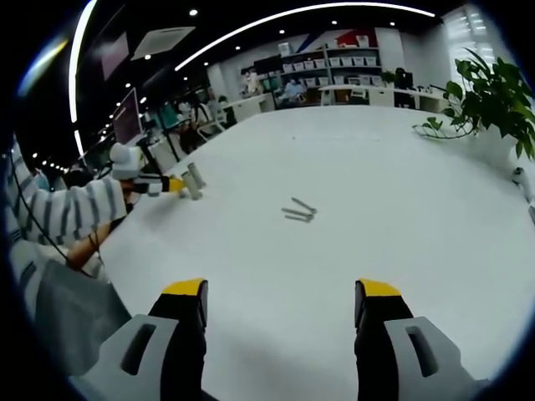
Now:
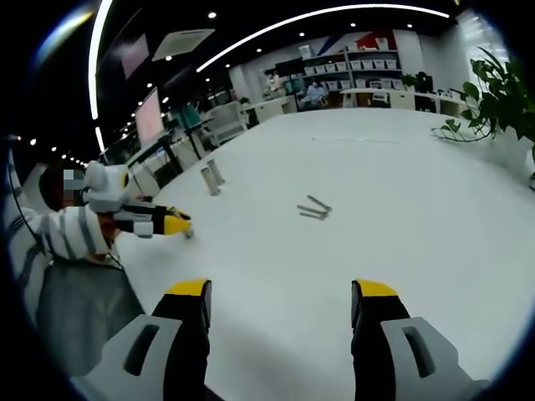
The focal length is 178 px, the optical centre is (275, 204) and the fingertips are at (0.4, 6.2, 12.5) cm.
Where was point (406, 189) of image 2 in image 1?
[390, 188]
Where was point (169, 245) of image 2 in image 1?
[153, 250]
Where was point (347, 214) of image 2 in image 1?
[333, 215]
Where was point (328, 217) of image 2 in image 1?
[314, 219]
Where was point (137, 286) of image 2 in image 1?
[124, 295]
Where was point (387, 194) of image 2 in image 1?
[371, 194]
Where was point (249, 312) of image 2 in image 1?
[243, 316]
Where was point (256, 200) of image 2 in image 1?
[239, 203]
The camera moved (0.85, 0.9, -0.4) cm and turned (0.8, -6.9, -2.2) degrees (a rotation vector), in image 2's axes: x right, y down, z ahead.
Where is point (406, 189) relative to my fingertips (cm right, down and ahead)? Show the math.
Same point in image 1: (390, 188)
Lens distortion: too large to triangulate
Depth by eye ≈ 23.0 cm
Right of the camera ≈ 21.2 cm
Down from the camera ≈ -2.5 cm
From the fingertips = (right, down, depth) - fingertips = (21.2, -2.5, 23.0) - (0.4, 6.2, 12.5) = (20.8, -8.7, 10.5) cm
If I closed now, would that point be between the fingertips? no
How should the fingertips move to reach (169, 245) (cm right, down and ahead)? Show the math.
Same point in image 1: (153, 250)
Lens distortion: too large to triangulate
Depth by eye ≈ 28.3 cm
Right of the camera ≈ -20.0 cm
Down from the camera ≈ 7.6 cm
From the fingertips = (right, down, depth) - fingertips = (-20.0, 7.6, 28.3) - (0.4, 6.2, 12.5) = (-20.4, 1.4, 15.8) cm
If I closed now, would that point be between the fingertips? no
